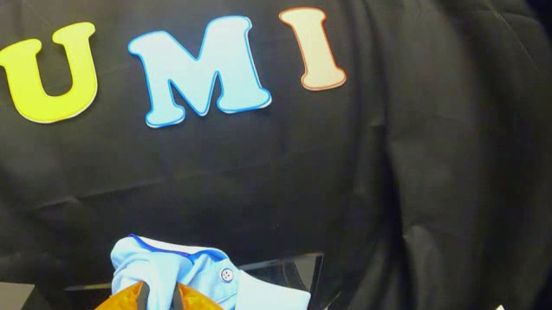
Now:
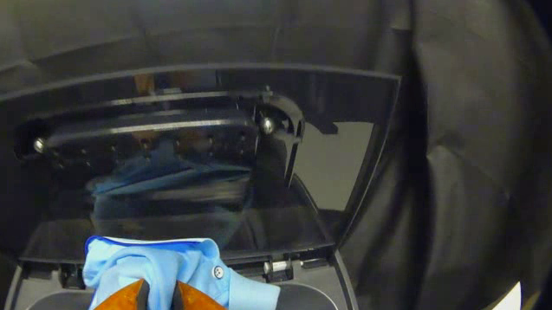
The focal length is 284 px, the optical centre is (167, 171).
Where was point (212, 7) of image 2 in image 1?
[220, 152]
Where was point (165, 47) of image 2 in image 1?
[186, 187]
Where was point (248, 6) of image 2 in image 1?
[247, 147]
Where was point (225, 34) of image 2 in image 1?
[231, 173]
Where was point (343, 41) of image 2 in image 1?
[326, 159]
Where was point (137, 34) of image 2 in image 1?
[163, 177]
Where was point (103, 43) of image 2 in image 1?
[137, 185]
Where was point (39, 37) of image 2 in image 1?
[83, 178]
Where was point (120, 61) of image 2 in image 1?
[151, 198]
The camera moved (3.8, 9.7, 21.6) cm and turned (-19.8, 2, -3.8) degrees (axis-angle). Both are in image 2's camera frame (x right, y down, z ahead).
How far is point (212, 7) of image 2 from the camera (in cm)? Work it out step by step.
In image 1: (220, 152)
Lens distortion: too large to triangulate
Depth by eye ≈ 52.9 cm
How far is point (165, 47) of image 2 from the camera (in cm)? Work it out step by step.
In image 1: (186, 187)
Lens distortion: too large to triangulate
Depth by eye ≈ 59.8 cm
